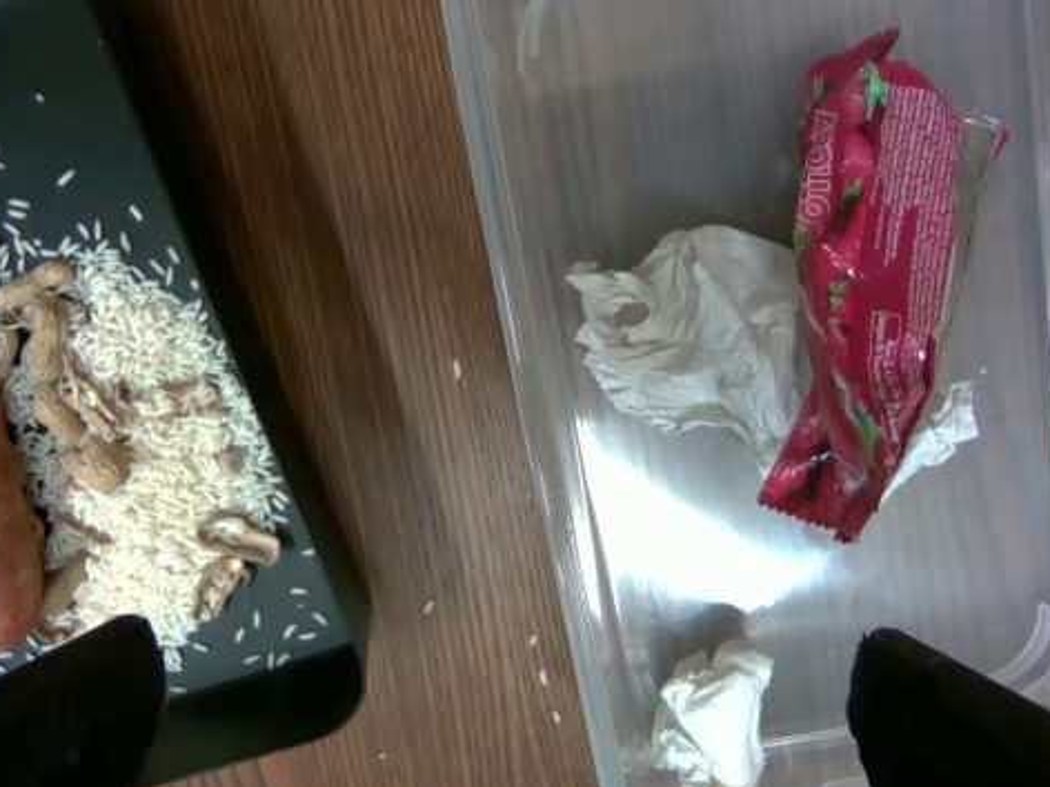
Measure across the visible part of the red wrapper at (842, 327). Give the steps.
Actual size ≈ 12.7 cm
Edge pixels: (789, 513), (917, 69)
Size in pixels = √((917 − 789)² + (513 − 69)²) = 462 px
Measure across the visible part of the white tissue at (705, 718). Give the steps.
Actual size ≈ 3.4 cm
Edge pixels: (656, 715), (758, 723)
Size in pixels = √((758 − 656)² + (723 − 715)²) = 102 px
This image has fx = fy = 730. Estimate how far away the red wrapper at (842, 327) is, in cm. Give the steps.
Depth = focal length × actual size ÷ size in pixels = 730 × 12.7 ÷ 462 = 20.1 cm
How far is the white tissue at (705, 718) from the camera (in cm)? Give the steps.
Depth = focal length × actual size ÷ size in pixels = 730 × 3.4 ÷ 102 = 24.3 cm
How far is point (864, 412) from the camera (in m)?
0.19
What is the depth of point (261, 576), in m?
0.26
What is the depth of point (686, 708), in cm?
24.0
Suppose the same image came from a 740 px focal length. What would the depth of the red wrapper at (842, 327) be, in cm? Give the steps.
Depth = focal length × actual size ÷ size in pixels = 740 × 12.7 ÷ 462 = 20.3 cm
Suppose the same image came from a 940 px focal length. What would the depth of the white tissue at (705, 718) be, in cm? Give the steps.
Depth = focal length × actual size ÷ size in pixels = 940 × 3.4 ÷ 102 = 31.3 cm
